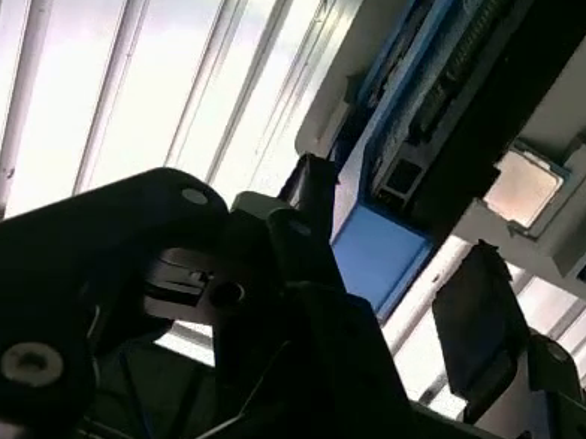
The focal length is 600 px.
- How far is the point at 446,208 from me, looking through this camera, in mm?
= 141
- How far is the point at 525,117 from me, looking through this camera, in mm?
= 129
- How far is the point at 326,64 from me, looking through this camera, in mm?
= 288
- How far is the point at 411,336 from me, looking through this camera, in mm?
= 355
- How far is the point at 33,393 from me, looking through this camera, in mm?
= 63
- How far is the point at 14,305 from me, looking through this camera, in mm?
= 73
